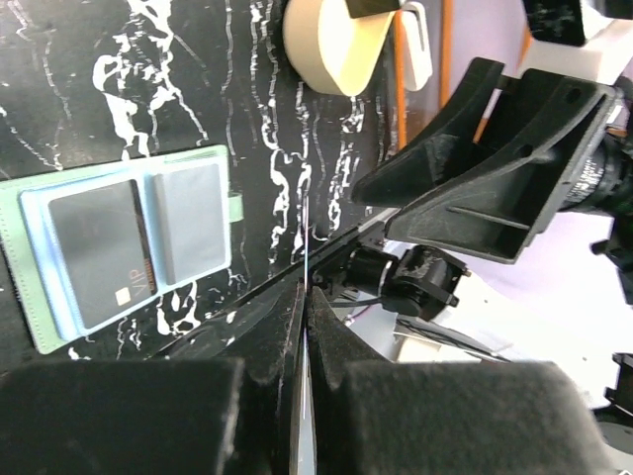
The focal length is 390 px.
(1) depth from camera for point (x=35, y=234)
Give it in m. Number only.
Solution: 0.205
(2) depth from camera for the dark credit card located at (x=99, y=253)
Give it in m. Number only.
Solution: 0.236
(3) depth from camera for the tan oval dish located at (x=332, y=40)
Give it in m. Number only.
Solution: 0.379
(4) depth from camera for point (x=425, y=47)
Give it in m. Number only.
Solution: 0.498
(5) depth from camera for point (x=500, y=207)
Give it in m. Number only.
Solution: 0.216
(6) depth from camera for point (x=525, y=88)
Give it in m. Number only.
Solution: 0.226
